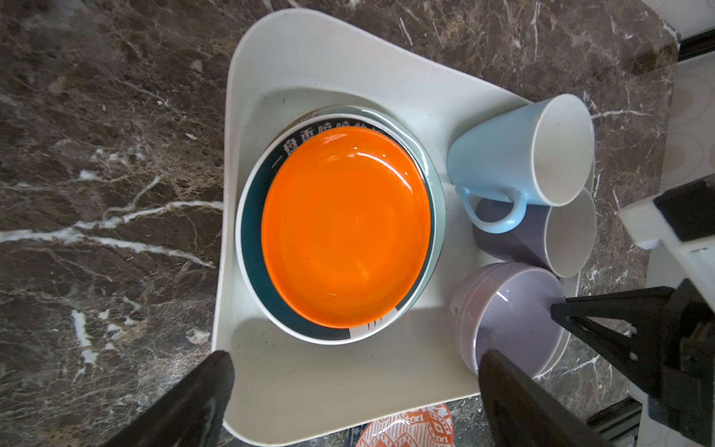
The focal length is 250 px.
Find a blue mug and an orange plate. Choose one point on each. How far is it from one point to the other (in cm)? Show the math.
Blue mug: pixel (522, 159), depth ≈ 19.4 cm
Orange plate: pixel (346, 225), depth ≈ 21.0 cm
Difference across the image ≈ 14.6 cm
Depth difference = 21.0 − 19.4 = 1.6 cm
Total distance = √(difference across the image² + depth difference²) = √(14.6² + 1.6²) = 14.7 cm
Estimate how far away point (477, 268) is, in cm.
32.6
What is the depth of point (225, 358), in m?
0.091
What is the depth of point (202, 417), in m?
0.080
